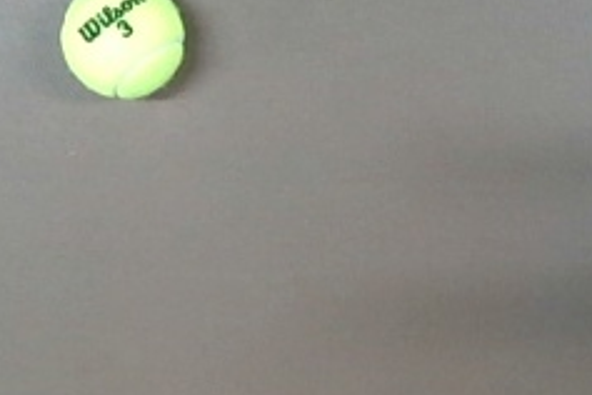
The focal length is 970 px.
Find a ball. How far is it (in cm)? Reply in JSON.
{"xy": [123, 33], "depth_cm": 52.3}
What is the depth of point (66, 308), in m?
0.613
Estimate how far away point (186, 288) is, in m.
0.610
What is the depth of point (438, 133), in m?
0.592
